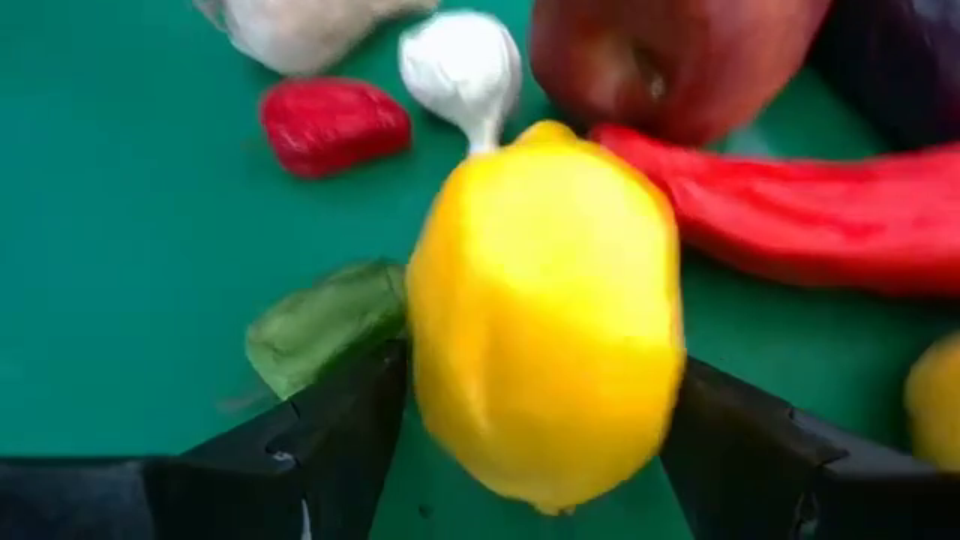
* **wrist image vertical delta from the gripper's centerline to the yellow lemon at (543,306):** 23 mm up
